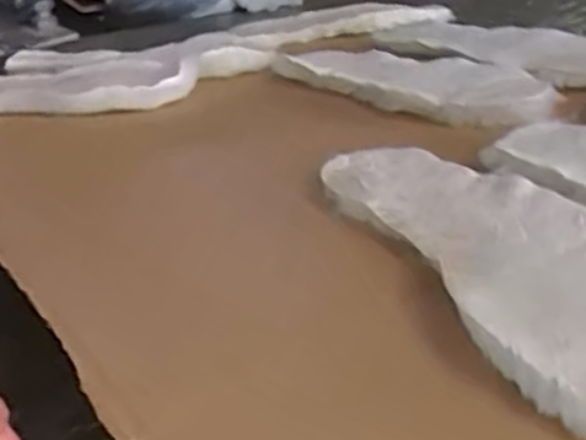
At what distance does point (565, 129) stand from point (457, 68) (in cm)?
18.5

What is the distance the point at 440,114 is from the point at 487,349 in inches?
11.17

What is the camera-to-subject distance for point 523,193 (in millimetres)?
385

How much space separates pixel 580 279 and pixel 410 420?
93mm

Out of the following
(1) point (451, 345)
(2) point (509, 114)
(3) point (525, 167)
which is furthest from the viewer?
(2) point (509, 114)

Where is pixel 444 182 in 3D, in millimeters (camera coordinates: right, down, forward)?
(84, -21, 425)

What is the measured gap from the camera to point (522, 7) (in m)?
1.090

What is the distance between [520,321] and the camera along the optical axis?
0.947ft

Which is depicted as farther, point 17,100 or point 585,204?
point 17,100

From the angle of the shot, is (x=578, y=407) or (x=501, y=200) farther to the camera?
(x=501, y=200)

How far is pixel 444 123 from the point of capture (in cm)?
54.8

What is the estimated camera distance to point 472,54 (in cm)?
65.1

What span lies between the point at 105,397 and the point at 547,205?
0.218 m

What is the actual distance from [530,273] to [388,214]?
0.097 metres

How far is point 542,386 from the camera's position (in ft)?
0.873

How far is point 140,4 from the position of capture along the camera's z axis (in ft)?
3.279

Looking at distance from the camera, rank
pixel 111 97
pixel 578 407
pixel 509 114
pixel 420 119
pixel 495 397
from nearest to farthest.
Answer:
pixel 578 407, pixel 495 397, pixel 509 114, pixel 420 119, pixel 111 97

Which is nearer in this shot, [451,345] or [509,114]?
[451,345]

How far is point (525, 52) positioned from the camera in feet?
2.079

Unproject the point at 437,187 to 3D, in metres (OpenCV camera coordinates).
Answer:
(0.080, -0.018, 0.423)

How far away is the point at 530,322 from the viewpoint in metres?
0.289

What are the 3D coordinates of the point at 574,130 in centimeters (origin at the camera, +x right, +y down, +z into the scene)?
(17.0, -5.4, 45.7)

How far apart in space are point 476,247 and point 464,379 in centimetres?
7.4
